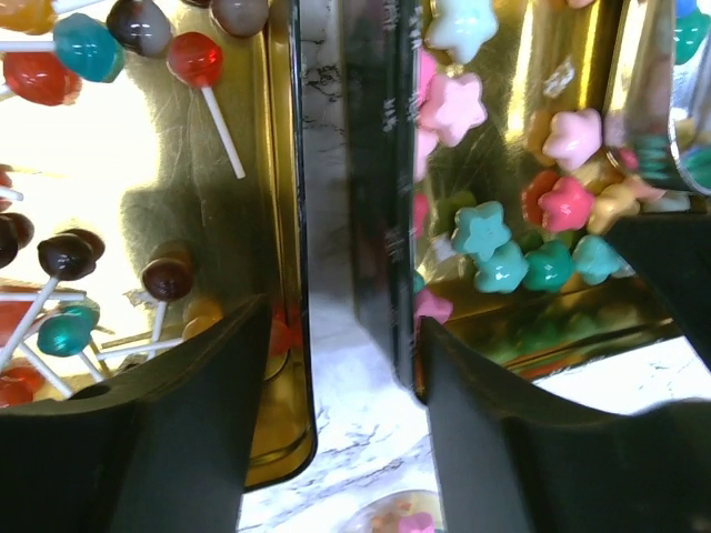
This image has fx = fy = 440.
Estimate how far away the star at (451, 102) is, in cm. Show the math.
Physical span: about 2.3 cm
Edge pixels: (451, 77), (453, 146)
Span in pixels = sqrt((453 - 451)^2 + (146 - 77)^2) = 69 px
Distance = focal length * physical span / span in pixels = 440 * 2.3 / 69 = 14.7 cm
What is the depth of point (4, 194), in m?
0.122
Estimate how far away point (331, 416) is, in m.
0.199
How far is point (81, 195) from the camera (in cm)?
13.2
